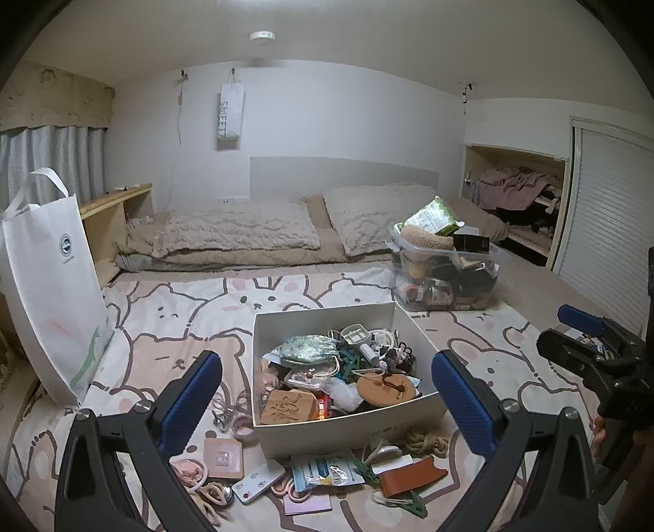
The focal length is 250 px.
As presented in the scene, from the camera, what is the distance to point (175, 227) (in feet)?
2.729

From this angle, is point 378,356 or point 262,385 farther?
point 378,356

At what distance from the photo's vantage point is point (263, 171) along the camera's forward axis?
1.197 m

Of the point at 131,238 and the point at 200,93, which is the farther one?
the point at 200,93

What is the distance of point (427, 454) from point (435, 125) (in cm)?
169.6

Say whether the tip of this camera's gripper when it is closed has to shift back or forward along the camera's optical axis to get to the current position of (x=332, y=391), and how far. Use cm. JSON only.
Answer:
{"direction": "forward", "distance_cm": 23.6}

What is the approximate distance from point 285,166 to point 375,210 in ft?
1.745

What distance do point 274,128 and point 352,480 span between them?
1.382 metres

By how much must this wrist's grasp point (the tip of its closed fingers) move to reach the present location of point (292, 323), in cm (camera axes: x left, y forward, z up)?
(6.6, 38.1, -5.5)

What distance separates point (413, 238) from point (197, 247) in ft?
2.422

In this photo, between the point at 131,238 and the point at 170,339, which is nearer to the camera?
the point at 170,339

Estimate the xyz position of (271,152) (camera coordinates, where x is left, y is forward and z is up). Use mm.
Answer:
(275, 1162, 663)

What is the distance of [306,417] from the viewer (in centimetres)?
32.2

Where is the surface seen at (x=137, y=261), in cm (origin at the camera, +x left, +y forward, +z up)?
(73.1, 78.0, 7.4)

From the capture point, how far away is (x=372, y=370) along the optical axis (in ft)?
1.340

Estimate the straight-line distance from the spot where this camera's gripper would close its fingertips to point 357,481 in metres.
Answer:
0.284

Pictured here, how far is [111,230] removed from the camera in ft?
2.533

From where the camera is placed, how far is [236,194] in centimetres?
122.3

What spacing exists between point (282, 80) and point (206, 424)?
142.9 cm

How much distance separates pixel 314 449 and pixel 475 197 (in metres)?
1.703

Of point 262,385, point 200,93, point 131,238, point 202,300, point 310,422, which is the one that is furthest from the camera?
point 200,93

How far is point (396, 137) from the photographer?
127.1cm

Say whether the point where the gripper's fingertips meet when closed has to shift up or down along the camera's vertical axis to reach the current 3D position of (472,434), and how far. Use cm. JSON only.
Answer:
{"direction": "down", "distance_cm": 2.0}

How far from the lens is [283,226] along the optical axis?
3.293 ft

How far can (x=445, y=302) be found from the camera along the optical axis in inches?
27.79

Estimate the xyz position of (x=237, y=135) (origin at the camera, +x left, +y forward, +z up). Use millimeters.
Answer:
(413, 1002, 692)

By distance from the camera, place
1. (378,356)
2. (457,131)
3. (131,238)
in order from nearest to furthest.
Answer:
(378,356) → (131,238) → (457,131)
